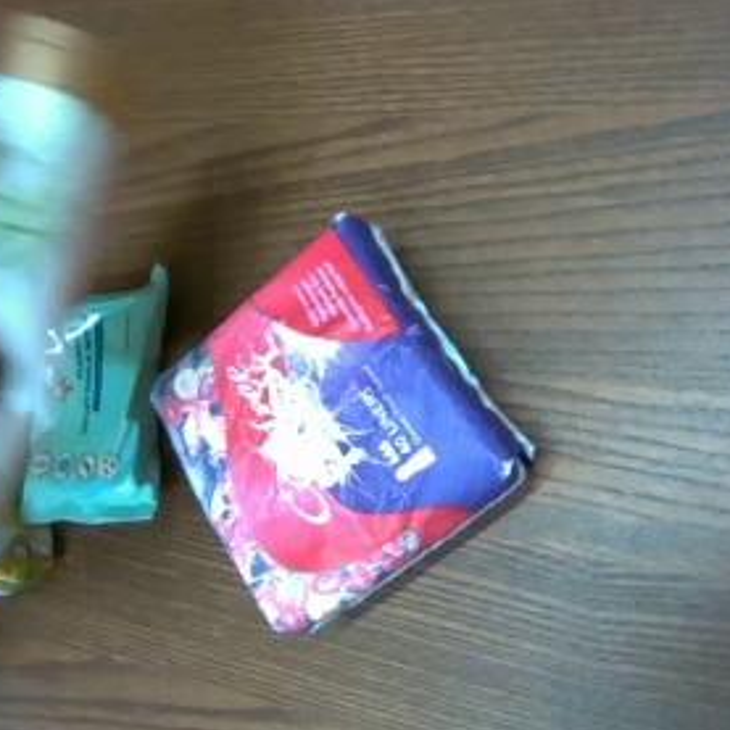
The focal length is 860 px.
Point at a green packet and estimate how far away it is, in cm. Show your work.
Location: (93, 473)
Endpoints: (89, 522), (98, 299)
Size in the image = √((98 - 89)² + (522 - 299)²) = 223 px
Actual size ≈ 11.3 cm
Distance = focal length · actual size / size in the image = 860 · 11.3 / 223 = 43.6 cm
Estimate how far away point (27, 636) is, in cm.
45.7
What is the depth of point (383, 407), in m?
0.33
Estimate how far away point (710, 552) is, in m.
0.33
